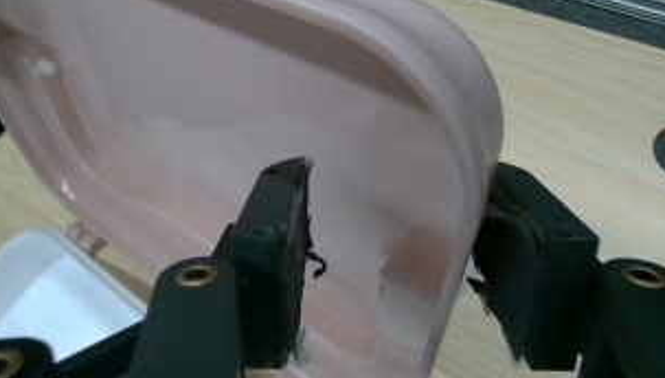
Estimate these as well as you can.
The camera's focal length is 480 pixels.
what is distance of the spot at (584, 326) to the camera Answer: Roughly 0.073m
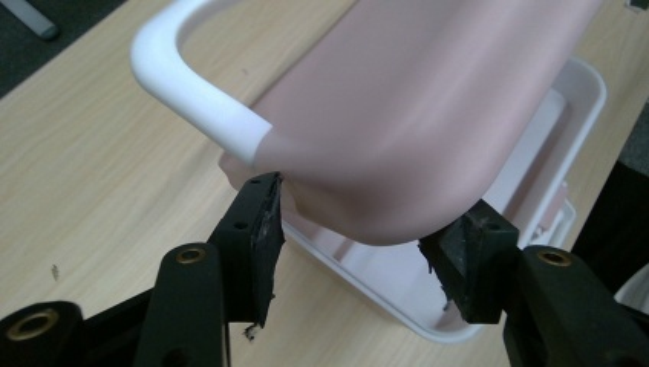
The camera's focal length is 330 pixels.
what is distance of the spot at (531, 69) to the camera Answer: Roughly 0.094m
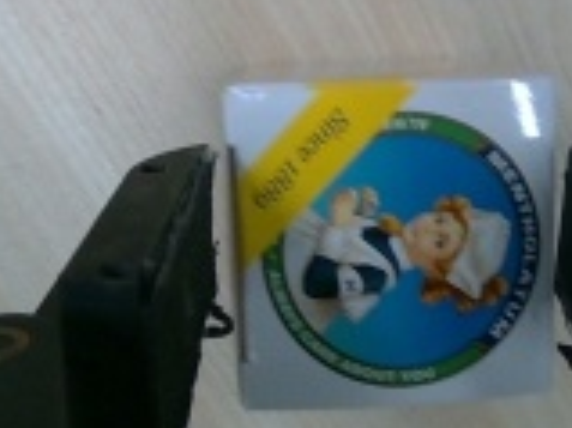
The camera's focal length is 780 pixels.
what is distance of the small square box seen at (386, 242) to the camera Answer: Roughly 0.102m
